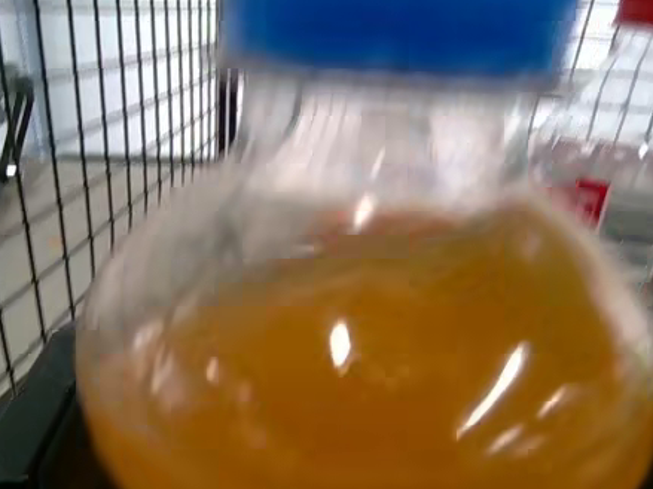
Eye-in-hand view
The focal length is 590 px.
The depth at point (646,248) is 8 inches.
The estimated distance from point (226,14) to point (646,248) is 7 inches.
For point (644,46) versus point (504,6), closer to the camera is point (504,6).
